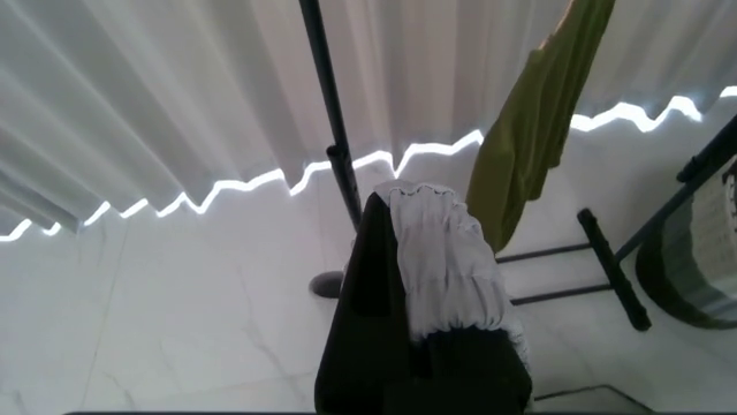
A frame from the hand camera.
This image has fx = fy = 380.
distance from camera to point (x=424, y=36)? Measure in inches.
43.7 inches
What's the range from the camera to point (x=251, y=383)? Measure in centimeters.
109.8 centimeters
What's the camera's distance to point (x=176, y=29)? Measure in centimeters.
99.1 centimeters
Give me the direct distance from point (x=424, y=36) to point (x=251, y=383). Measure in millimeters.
1144 millimeters
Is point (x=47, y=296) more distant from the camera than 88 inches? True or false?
false
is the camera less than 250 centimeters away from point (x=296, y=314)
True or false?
true
